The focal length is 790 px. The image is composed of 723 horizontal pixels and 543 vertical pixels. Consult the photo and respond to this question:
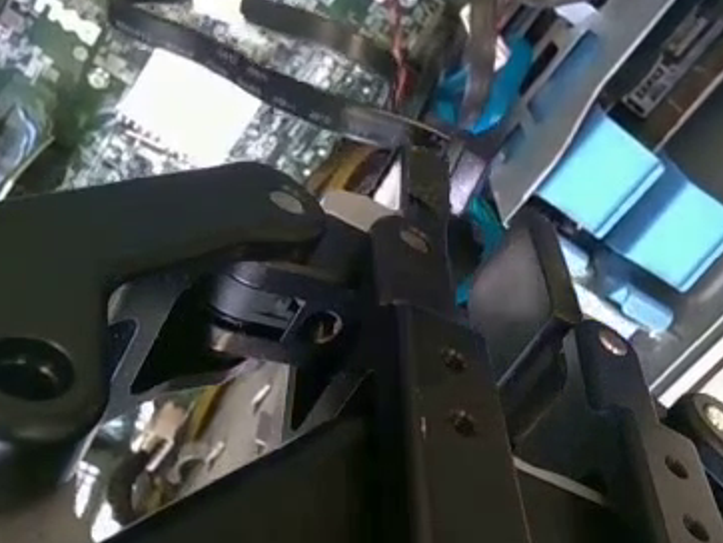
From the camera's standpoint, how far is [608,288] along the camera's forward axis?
0.216 meters

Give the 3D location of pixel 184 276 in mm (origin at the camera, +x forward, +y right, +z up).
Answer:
(91, -20, -1)

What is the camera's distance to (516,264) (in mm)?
139

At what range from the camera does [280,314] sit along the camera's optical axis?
0.343 ft

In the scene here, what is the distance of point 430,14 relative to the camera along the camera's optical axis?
306 millimetres

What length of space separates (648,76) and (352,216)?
0.106m

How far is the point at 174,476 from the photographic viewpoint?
14.55 inches

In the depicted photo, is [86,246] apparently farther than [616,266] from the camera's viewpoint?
No

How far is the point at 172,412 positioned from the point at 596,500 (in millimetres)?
333

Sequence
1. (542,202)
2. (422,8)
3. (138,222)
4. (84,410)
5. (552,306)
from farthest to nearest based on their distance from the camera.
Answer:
(422,8), (542,202), (552,306), (138,222), (84,410)

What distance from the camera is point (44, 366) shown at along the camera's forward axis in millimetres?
72

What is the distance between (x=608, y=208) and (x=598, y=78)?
34mm

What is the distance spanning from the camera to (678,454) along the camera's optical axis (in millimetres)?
93

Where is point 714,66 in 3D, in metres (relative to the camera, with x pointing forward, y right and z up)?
(0.187, 0.088, 0.051)

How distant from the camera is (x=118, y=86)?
1.064 ft

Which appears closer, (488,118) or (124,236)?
(124,236)

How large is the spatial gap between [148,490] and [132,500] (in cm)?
1.3

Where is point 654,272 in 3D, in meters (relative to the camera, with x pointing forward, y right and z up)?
(0.211, 0.081, 0.000)

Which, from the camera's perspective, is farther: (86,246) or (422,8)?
(422,8)

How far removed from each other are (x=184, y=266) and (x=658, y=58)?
144 millimetres

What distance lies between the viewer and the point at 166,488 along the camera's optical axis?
0.371m

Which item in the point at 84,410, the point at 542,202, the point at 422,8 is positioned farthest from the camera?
the point at 422,8

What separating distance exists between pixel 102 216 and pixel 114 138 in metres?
0.260
